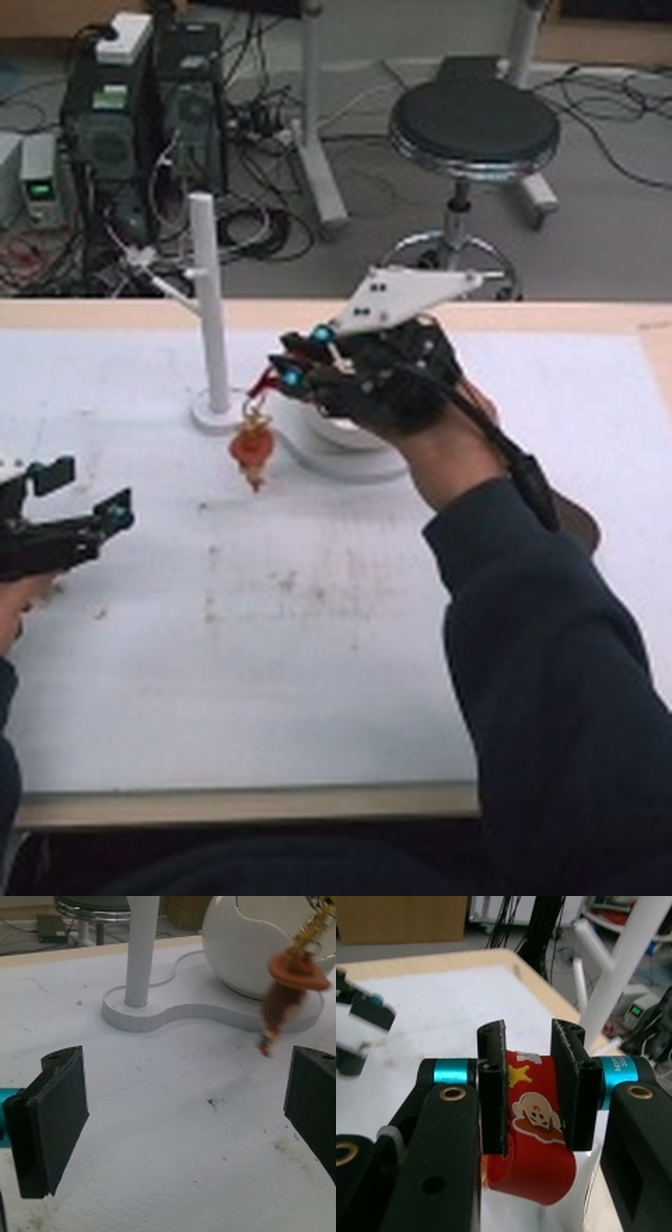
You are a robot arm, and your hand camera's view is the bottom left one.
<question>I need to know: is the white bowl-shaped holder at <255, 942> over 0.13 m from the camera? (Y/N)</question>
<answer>Y</answer>
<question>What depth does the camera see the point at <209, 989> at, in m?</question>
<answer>Around 0.319 m</answer>
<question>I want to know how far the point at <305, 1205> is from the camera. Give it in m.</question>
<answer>Around 0.167 m</answer>
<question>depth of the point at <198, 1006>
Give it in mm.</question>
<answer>Around 291 mm</answer>
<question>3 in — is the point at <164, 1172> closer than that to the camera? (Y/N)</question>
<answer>N</answer>
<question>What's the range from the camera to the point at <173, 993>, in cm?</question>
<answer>Around 30.1 cm</answer>
